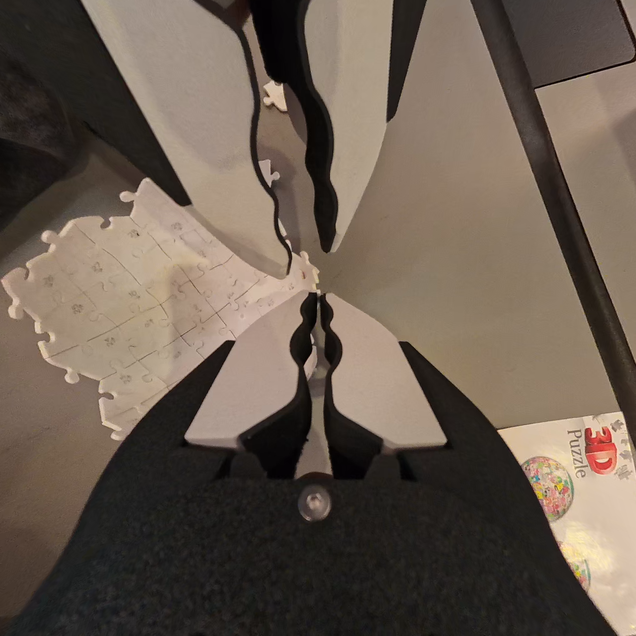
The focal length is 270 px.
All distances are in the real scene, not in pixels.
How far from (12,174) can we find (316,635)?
0.996 ft

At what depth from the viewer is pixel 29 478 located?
0.188 m

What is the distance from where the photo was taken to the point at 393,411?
2.78 inches

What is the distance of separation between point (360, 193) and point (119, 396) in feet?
0.504

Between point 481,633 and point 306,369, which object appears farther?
point 306,369

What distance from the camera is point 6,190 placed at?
194 millimetres

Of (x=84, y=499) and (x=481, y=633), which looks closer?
(x=481, y=633)

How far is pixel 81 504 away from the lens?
18.7 cm

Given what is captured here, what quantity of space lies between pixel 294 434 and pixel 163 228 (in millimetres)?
143

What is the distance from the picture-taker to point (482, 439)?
0.064 m

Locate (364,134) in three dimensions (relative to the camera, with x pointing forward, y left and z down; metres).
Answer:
(0.088, -0.015, -0.060)

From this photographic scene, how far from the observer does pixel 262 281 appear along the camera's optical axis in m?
0.182

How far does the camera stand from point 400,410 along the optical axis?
0.071 metres

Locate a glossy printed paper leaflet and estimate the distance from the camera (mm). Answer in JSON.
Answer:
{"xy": [585, 509], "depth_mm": 191}

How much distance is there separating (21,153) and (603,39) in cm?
45.4

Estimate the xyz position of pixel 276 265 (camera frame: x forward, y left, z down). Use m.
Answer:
(0.109, 0.017, -0.021)

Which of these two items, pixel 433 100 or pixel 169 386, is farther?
pixel 433 100

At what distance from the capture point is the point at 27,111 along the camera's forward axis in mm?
161
